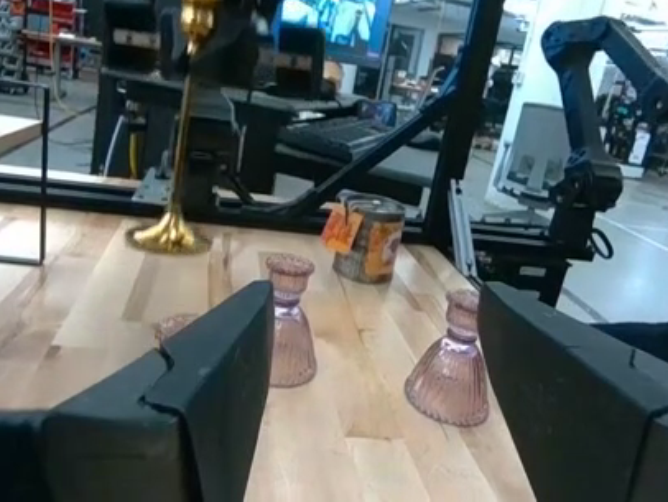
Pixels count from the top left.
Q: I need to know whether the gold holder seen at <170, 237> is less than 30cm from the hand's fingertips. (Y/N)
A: N
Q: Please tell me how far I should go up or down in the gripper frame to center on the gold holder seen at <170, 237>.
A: 14.6cm down
